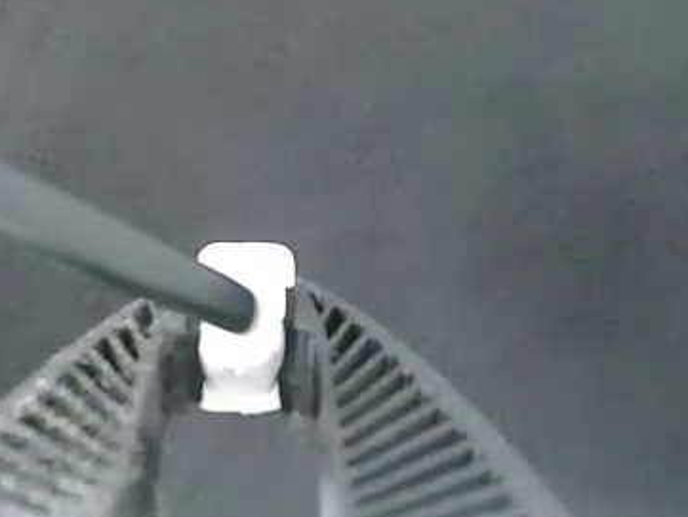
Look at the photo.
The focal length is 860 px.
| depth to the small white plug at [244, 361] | 12 cm |
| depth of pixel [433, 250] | 28 cm |
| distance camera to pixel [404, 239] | 28 cm |
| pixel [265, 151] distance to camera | 29 cm |
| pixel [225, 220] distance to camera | 28 cm |
